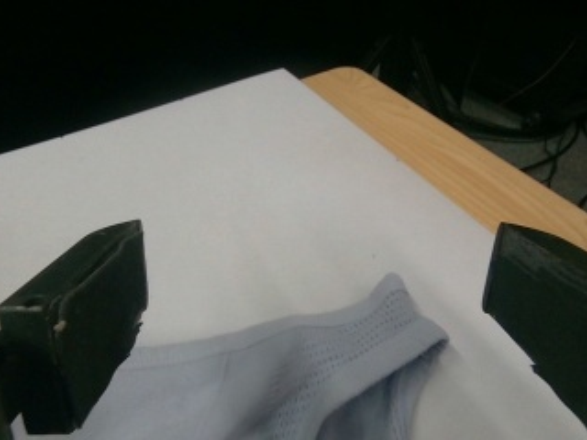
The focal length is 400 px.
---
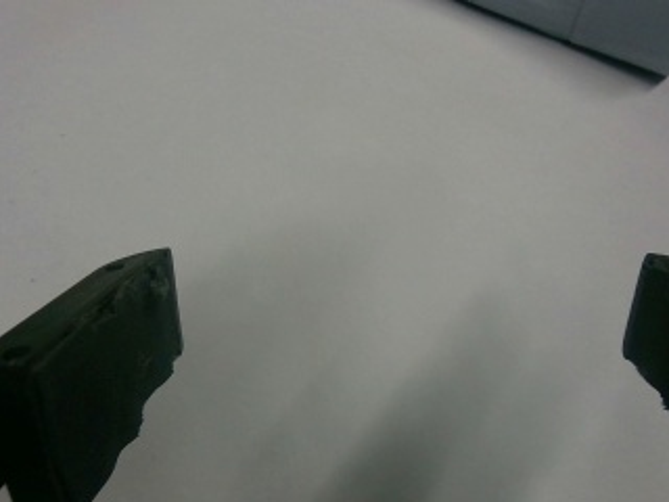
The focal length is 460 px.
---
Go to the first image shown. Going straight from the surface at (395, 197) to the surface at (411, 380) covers 14.7 centimetres.
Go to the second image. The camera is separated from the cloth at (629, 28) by 21.4 centimetres.
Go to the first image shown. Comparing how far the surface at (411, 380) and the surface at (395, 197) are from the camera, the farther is the surface at (395, 197).
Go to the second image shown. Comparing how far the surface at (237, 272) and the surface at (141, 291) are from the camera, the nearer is the surface at (141, 291).
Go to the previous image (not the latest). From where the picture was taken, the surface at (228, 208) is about 30.7 centimetres away.
